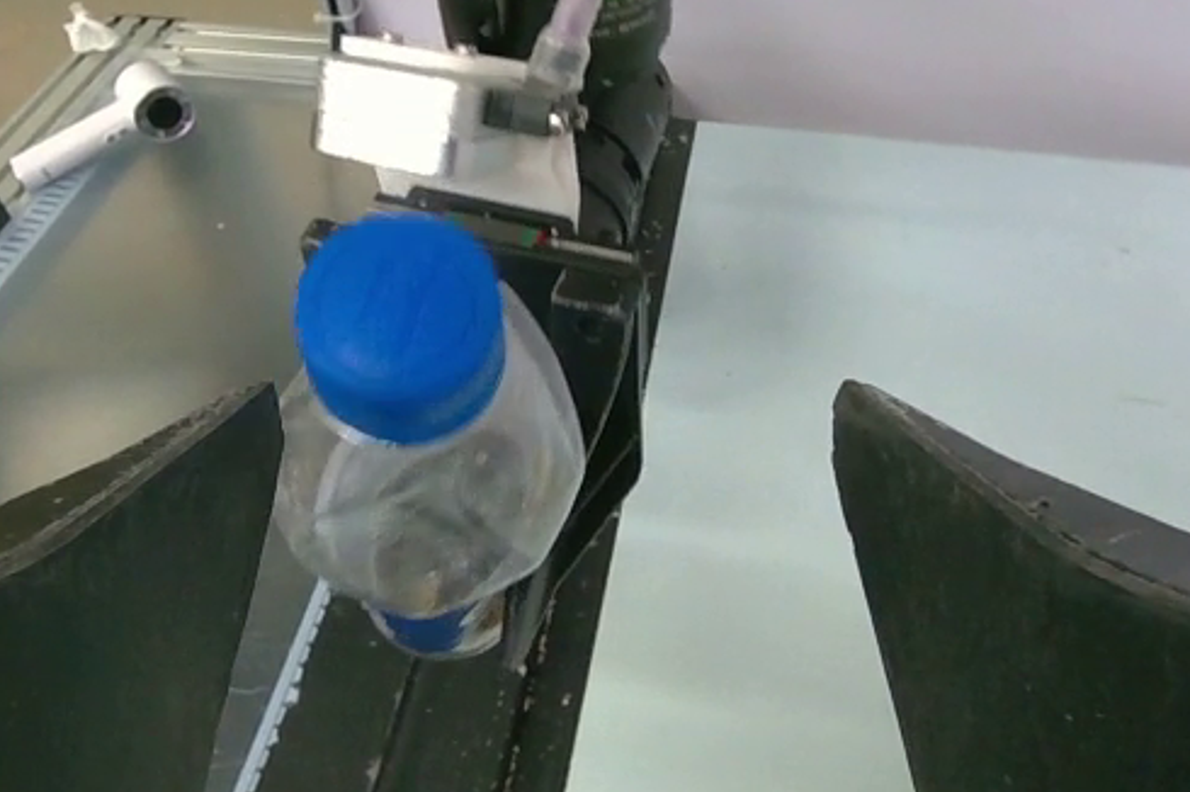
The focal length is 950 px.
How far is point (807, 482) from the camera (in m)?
0.579
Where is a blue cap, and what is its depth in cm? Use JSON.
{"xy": [397, 319], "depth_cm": 13.4}
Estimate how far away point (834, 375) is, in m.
0.631
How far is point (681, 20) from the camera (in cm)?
82.2
